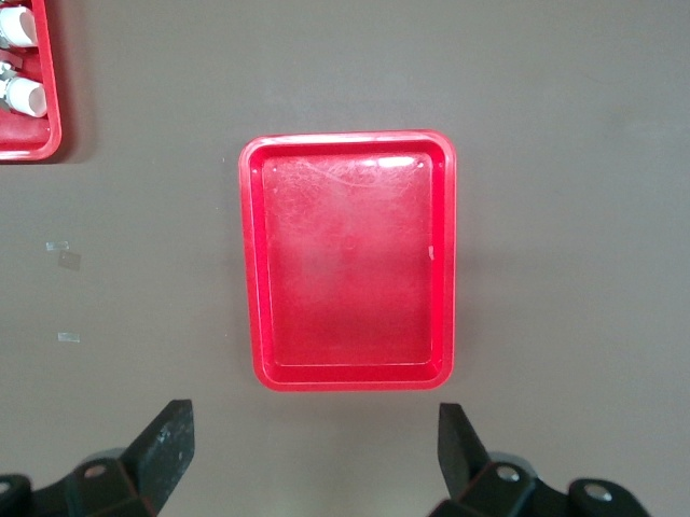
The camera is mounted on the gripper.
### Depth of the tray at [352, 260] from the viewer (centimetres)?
55.7 cm.

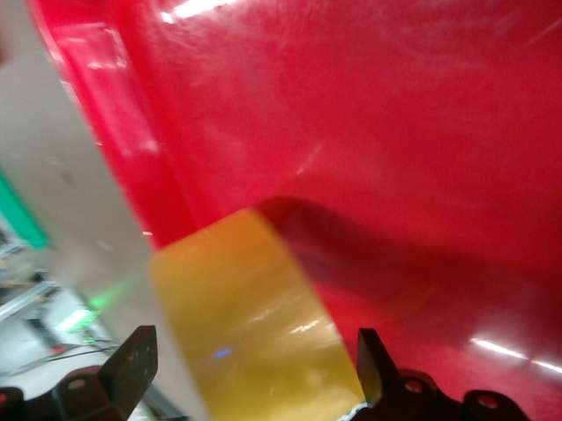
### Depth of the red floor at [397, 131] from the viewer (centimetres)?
11.2 cm.

